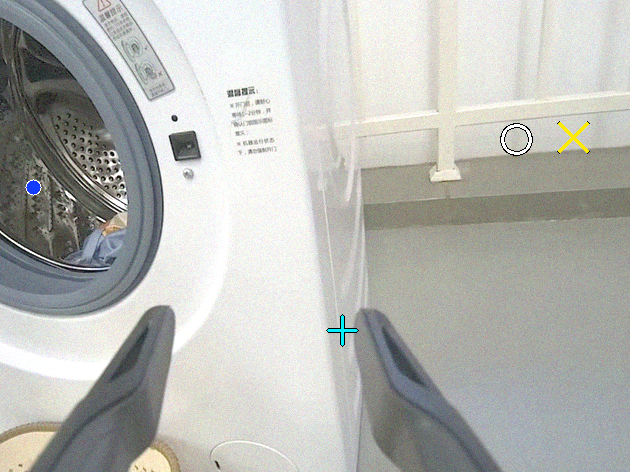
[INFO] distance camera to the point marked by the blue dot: 25 inches.
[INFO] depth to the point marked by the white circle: 47 inches.
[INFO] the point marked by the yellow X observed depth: 46 inches.
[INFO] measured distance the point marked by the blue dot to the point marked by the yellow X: 47 inches.
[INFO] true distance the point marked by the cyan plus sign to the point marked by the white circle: 37 inches.
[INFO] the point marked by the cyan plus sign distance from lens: 17 inches.
